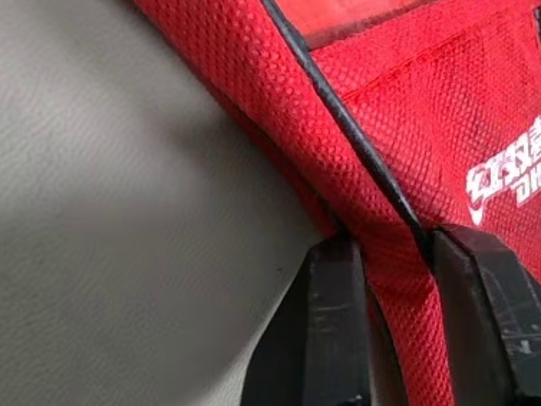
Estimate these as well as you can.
the point at (83, 49) distance to camera (centimeters) = 8.2
the small white logo seen at (515, 162) distance to camera (centimeters) = 13.8
the point at (527, 293) distance to camera (centimeters) = 7.1
the point at (375, 89) distance to camera (centimeters) = 9.7
